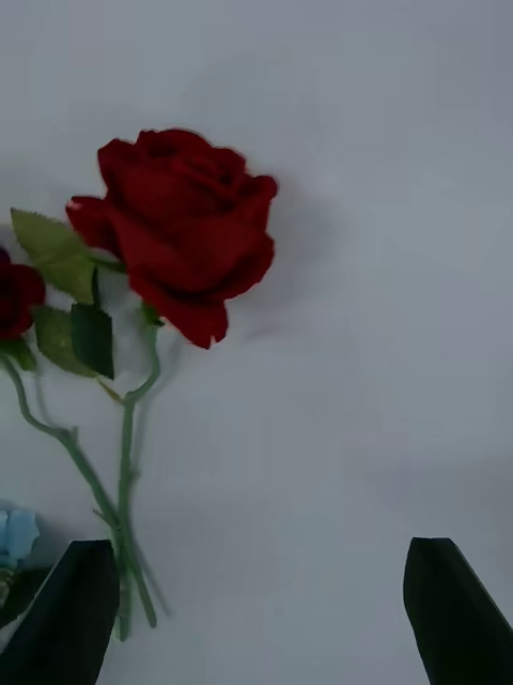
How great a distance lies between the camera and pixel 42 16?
212 mm

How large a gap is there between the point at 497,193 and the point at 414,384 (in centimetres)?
9.9

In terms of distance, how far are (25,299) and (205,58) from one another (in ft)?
0.522

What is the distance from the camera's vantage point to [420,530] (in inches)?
9.44

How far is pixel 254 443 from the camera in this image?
0.248m

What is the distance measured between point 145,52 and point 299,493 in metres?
0.251

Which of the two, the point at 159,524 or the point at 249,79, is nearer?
the point at 249,79

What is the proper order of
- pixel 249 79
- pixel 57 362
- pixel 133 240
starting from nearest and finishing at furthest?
pixel 133 240
pixel 249 79
pixel 57 362

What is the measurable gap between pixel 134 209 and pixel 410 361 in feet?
0.500

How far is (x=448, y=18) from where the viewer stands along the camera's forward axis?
0.178 metres

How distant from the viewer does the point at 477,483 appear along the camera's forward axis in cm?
22.6

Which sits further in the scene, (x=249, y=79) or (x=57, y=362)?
(x=57, y=362)

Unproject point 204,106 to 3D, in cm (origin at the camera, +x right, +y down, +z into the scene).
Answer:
(-2.3, -11.8, 20.7)

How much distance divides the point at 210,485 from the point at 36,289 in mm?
157

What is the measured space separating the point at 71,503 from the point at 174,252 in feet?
0.704

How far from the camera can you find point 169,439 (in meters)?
0.259

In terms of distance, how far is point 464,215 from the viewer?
19.6 cm

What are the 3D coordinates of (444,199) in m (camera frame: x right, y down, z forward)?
(0.091, -0.068, 0.196)

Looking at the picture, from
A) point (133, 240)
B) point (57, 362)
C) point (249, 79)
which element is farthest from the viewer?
point (57, 362)

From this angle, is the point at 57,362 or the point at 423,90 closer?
the point at 423,90

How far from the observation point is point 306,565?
0.261 m

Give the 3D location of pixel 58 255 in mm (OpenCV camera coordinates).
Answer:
(-104, -48, 226)

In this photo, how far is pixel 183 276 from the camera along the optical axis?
0.554 feet
